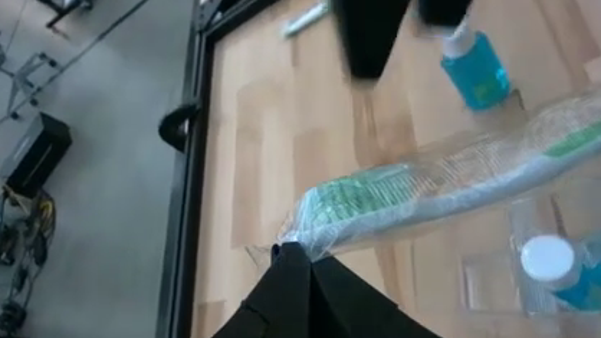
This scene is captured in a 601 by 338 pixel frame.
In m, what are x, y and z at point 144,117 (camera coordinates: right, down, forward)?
(-0.880, -0.291, 2.569)

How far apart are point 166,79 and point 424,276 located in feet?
8.068

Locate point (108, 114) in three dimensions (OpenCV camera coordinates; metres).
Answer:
(-1.226, -0.349, 2.890)

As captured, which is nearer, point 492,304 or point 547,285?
point 547,285

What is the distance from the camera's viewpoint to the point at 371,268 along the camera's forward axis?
387mm

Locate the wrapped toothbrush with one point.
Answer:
(489,160)

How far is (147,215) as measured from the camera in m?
2.171

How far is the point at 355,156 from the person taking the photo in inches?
17.56

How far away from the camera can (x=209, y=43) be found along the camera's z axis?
0.682 m

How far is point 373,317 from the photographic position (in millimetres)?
72

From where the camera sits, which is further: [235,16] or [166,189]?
[166,189]

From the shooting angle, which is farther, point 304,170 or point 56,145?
point 56,145

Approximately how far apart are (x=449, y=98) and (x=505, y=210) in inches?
4.50

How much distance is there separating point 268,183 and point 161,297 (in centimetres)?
154.4

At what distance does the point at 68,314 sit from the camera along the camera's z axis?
2246 millimetres

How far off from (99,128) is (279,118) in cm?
267.7

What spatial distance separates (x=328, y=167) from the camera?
1.509ft

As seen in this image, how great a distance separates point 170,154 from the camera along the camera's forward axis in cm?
225.5
